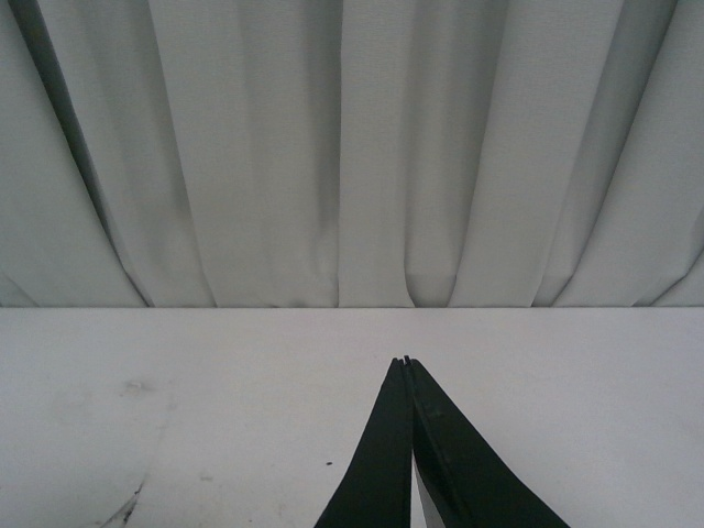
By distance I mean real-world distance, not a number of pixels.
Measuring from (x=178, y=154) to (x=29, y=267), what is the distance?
23.4 cm

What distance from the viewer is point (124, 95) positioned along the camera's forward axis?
359 millimetres

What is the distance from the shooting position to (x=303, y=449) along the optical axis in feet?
1.178

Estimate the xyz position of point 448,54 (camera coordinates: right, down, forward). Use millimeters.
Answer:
(77, -172, 348)

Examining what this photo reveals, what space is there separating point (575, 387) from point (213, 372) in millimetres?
352

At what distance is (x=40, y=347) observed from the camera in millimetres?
467

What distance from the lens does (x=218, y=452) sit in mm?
357

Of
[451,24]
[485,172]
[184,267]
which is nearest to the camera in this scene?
[451,24]

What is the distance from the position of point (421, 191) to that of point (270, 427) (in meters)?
0.254

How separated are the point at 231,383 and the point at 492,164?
0.314 meters

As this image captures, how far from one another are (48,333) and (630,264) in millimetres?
636

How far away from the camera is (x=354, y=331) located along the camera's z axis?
486mm

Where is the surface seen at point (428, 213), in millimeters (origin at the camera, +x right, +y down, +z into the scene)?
(74, -54, 430)

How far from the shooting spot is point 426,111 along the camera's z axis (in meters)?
0.371

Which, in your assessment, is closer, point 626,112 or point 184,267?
point 626,112

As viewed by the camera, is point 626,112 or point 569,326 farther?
point 569,326

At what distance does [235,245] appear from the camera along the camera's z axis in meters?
0.444

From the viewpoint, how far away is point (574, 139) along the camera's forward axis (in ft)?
1.171

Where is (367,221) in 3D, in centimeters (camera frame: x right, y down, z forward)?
(1.5, -4.5, 41.8)

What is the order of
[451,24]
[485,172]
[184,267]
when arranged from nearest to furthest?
[451,24]
[485,172]
[184,267]

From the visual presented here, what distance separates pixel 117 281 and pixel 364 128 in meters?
0.332

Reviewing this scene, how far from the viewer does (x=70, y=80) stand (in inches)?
13.51
